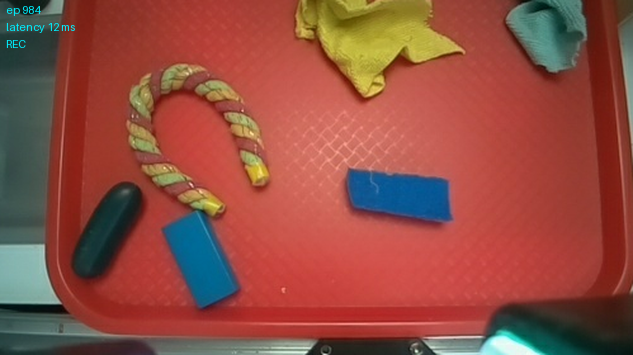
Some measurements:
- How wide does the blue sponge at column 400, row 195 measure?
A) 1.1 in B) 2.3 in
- A)
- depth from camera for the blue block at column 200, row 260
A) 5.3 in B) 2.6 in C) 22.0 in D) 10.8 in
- D)
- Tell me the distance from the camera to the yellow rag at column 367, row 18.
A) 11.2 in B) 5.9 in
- A)
